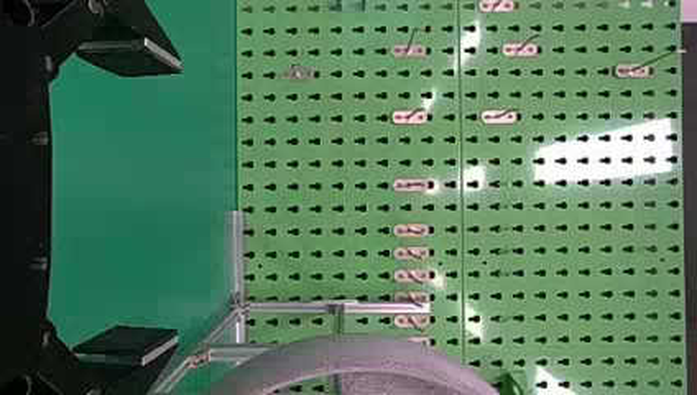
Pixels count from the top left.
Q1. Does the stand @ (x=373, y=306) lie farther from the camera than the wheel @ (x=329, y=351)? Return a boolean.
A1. True

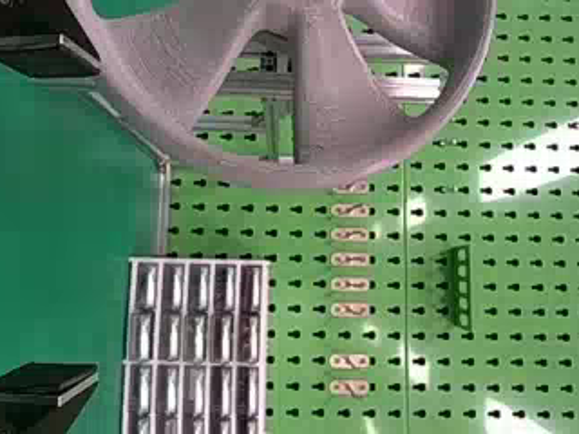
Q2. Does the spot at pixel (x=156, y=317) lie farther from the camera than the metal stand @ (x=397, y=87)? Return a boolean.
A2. True

